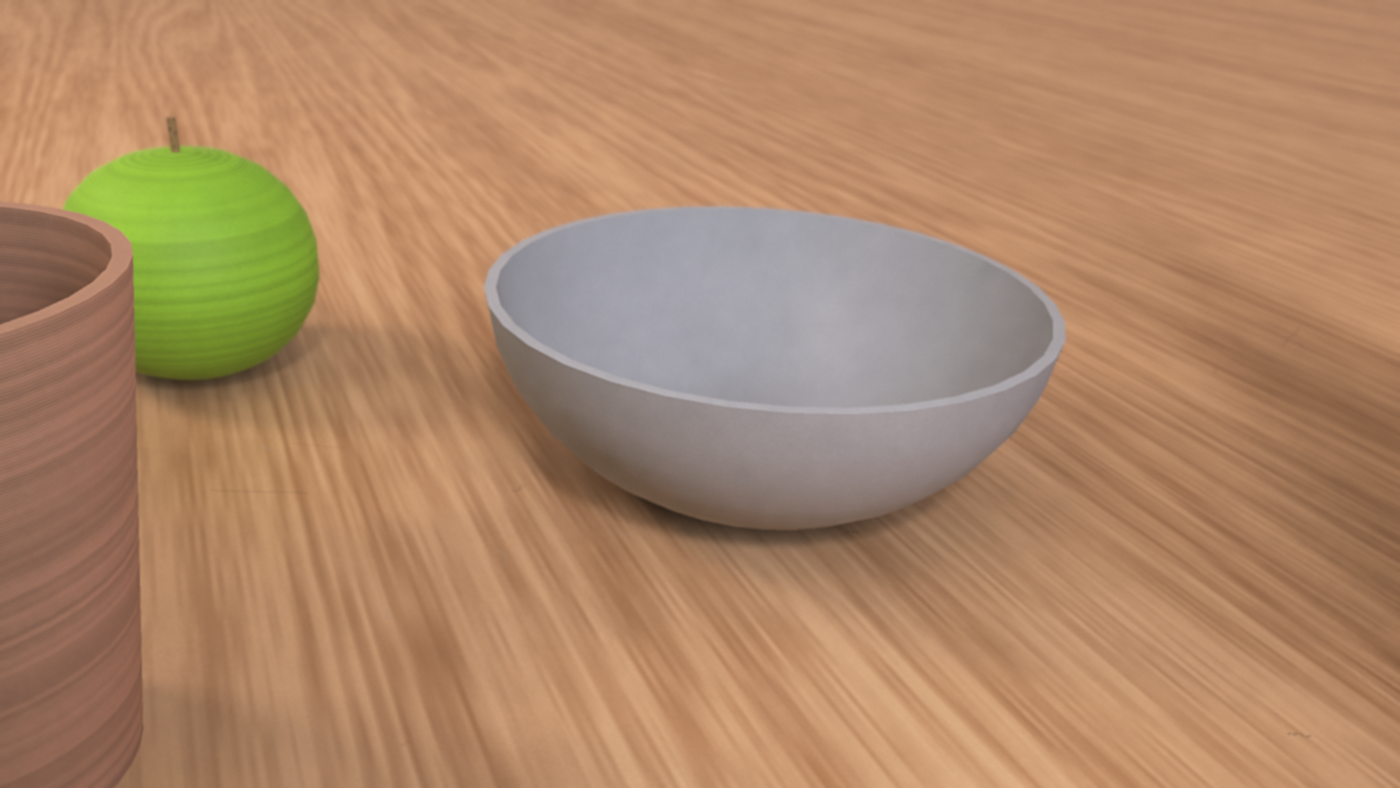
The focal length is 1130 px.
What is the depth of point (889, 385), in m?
0.35
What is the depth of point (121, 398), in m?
0.18
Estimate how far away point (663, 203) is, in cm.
57.0
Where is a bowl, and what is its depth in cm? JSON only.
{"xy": [770, 345], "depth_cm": 37.2}
